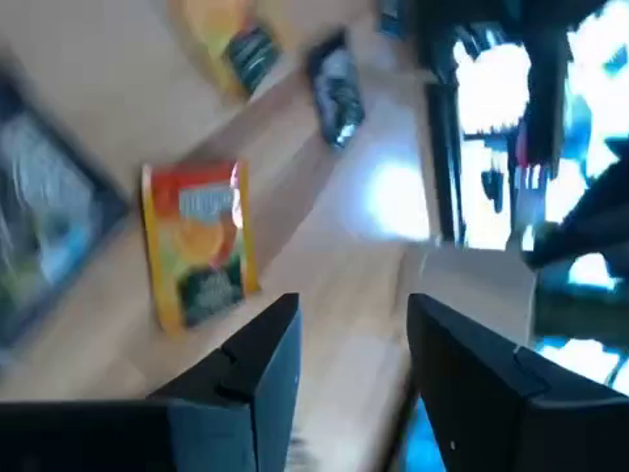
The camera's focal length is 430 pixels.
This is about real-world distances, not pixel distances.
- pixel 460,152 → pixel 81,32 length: 53.6 cm
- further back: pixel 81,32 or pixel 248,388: Pixel 81,32
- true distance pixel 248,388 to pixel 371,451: 43.0 cm
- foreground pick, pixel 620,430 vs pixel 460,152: Pixel 620,430
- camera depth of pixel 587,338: 40.8 cm
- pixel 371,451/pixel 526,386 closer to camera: Pixel 526,386
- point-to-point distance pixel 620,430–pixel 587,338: 44.3 cm
